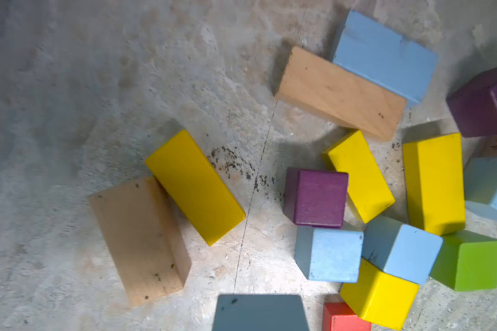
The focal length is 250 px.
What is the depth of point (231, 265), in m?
0.168
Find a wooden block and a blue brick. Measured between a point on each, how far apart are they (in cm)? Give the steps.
Wooden block: at (319, 86), depth: about 14.3 cm
Blue brick: at (371, 51), depth: about 14.3 cm
Offset across the image: about 3.5 cm
Depth offset = 14.3 - 14.3 = 0.0 cm
Total distance = sqrt(offset across the image^2 + depth offset^2) = sqrt(3.5^2 + 0.0^2) = 3.5 cm
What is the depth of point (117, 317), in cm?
16.5
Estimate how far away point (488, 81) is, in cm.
14.7
